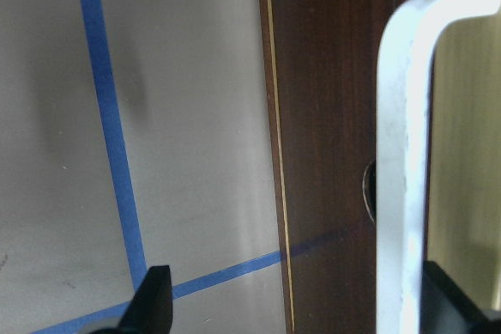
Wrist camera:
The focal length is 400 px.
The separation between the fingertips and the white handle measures 11 cm.
